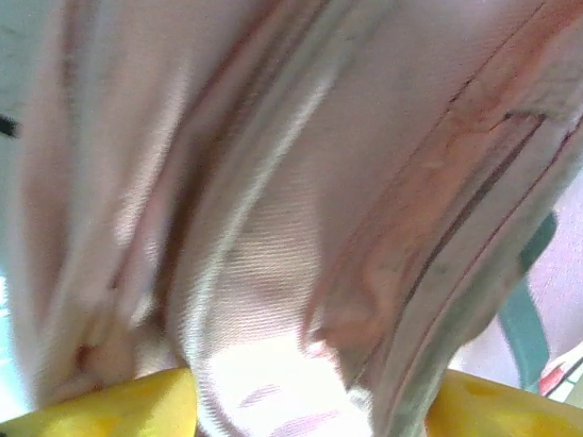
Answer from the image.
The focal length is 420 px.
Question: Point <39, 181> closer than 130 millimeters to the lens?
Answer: yes

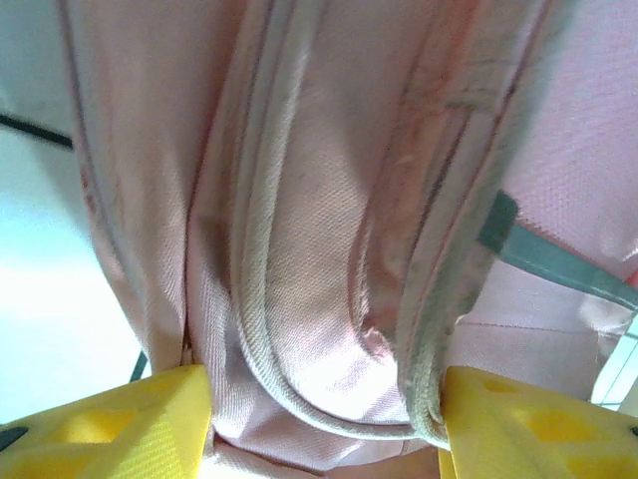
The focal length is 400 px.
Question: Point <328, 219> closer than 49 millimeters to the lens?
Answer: no

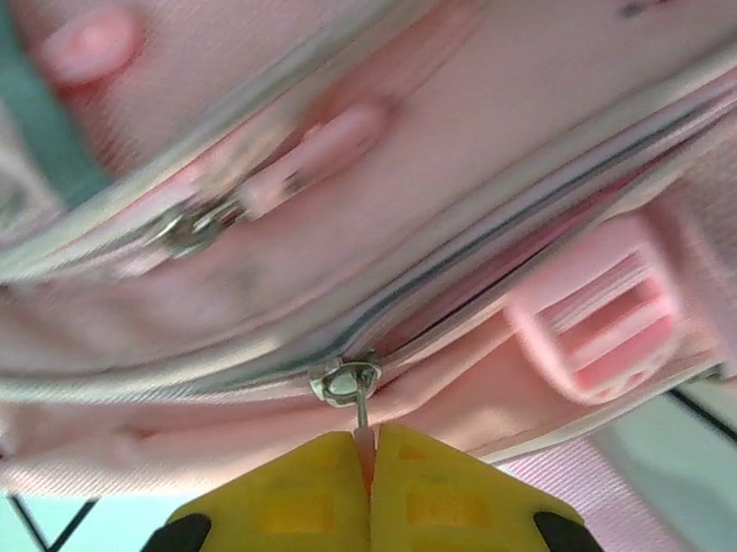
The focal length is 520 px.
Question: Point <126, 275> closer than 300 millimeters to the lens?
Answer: yes

